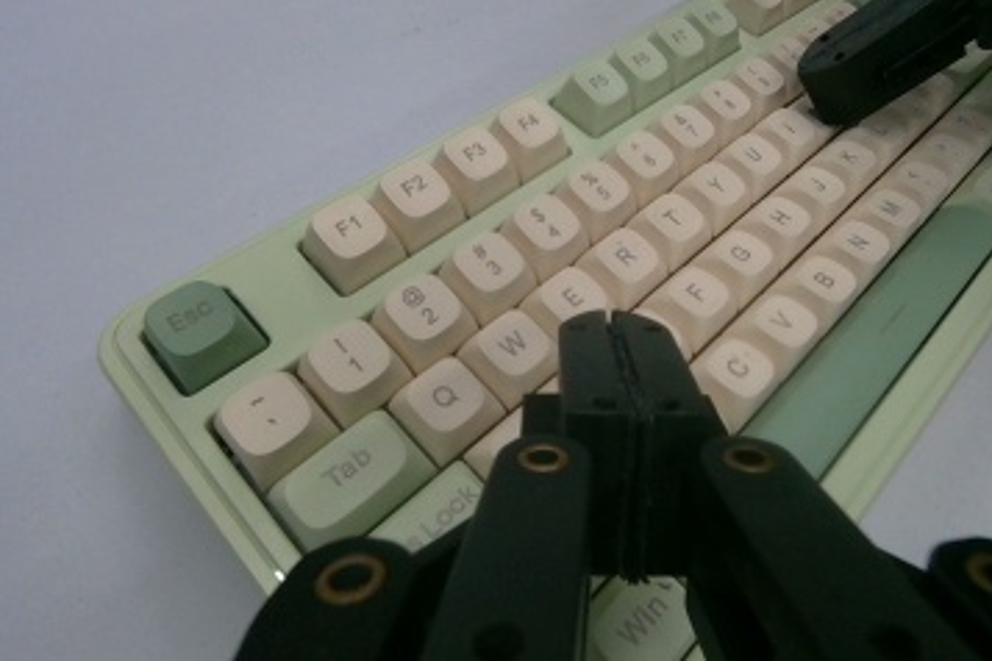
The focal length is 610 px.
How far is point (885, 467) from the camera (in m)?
0.134
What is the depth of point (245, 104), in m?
0.217
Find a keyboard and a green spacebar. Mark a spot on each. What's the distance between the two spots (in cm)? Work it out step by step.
Keyboard: pixel (326, 367), depth ~ 12.2 cm
Green spacebar: pixel (821, 404), depth ~ 13.4 cm
Offset in the image plane ~ 10.6 cm
Depth offset = 13.4 - 12.2 = 1.2 cm
Straight-line distance = sqrt(offset in the image plane**2 + depth offset**2) = sqrt(10.6**2 + 1.2**2) = 10.7 cm
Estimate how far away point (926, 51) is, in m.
0.168
